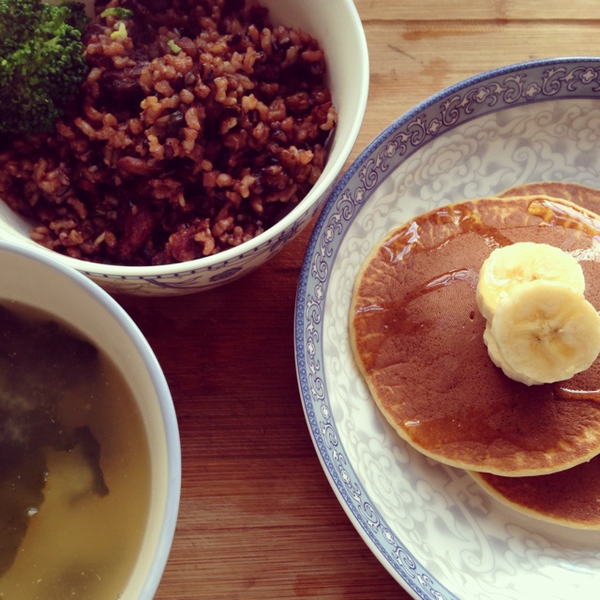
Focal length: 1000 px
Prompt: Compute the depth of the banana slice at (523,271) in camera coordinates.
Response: approximately 297 mm

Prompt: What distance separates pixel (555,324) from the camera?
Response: approximately 285 mm

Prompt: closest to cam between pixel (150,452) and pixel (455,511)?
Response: pixel (150,452)

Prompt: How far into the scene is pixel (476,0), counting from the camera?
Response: approximately 345 mm

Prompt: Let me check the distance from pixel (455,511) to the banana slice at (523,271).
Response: approximately 75 mm

